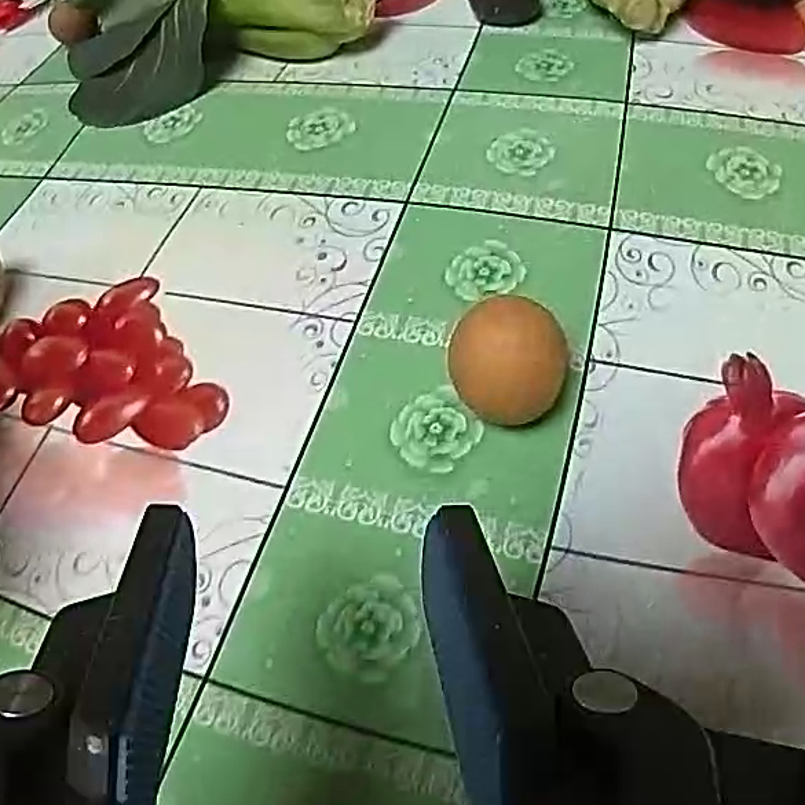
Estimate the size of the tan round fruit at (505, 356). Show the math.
Actual span ≈ 2.8 cm
Edge pixels: (460, 316), (558, 403)
Apparent span = √((558 - 460)² + (403 - 316)²) = 131 px
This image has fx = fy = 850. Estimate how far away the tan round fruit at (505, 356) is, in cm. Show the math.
Distance = focal length × actual span / apparent span = 850 × 2.8 / 131 = 18.2 cm
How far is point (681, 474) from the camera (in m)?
0.166
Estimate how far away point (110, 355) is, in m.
0.227
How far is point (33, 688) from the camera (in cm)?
7.8
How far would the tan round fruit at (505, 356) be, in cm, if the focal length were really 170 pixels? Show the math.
Distance = focal length × actual span / apparent span = 170 × 2.8 / 131 = 3.6 cm
